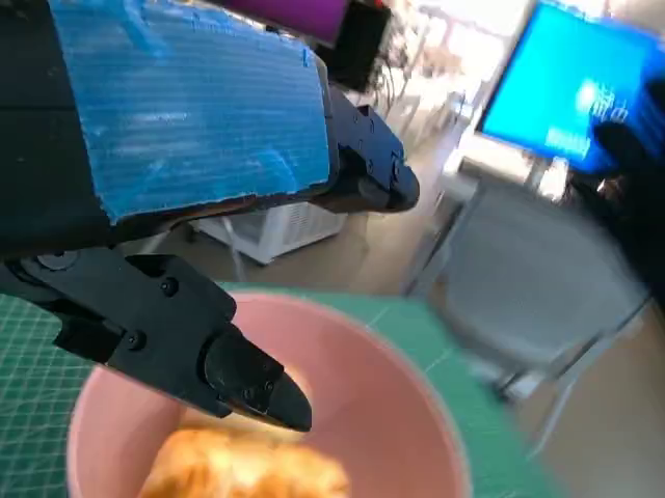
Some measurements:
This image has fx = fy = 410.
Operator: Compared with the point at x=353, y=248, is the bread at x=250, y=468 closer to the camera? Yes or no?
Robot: yes
